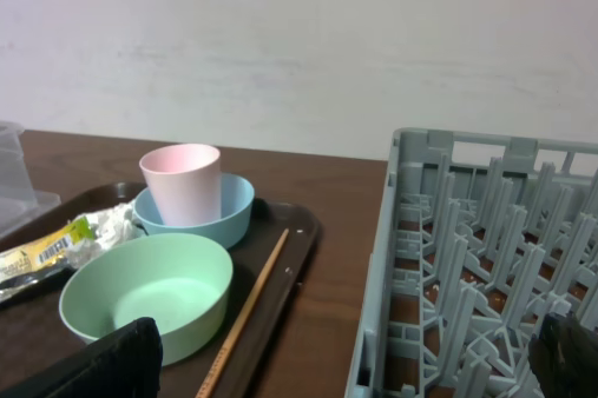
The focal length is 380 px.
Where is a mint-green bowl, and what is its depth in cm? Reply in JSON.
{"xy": [159, 278], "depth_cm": 33.7}
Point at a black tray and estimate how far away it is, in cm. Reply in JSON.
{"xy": [20, 339], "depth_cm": 29.1}
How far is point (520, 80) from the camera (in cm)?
51.9
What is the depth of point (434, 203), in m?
0.457
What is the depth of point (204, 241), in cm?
33.4
